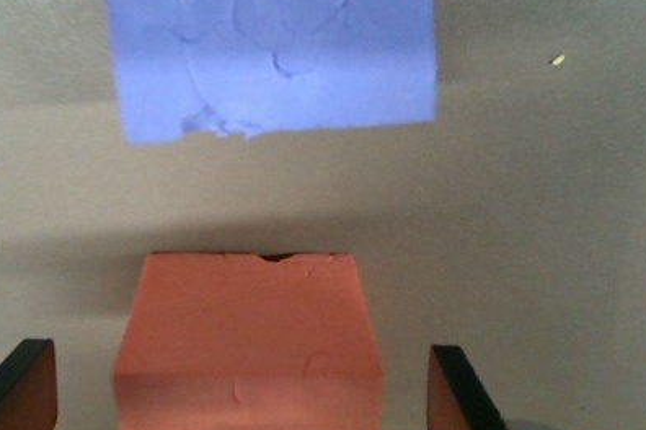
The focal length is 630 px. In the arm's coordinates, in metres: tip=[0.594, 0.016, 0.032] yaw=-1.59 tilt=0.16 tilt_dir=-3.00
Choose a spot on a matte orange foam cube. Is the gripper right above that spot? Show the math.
Matte orange foam cube: at (247, 381)
Going straight down, the gripper lands at: (242, 380)
Error right in the picture ≈ 0.003 m
Error up in the picture ≈ 0.014 m
Picture right, in the arm's axes = (cos(yaw), sin(yaw)) = (cos(-1.59), sin(-1.59)) = (-0.019, -1.000)
Picture up, in the arm's axes = (-sin(yaw), cos(yaw)) = (1.000, -0.019)
Move = error right × picture right + error up × picture up = 0.003 × (-0.019, -1.000) + 0.014 × (1.000, -0.019) = (0.014, -0.003) m
Target = tip + move = (0.594, 0.016) + (0.014, -0.003) = (0.608, 0.013) m
Distance to move = √(0.014² + (-0.003)²) = 0.014 m
Lined up (within 0.02 m)? 0.014 < 0.02, so yes
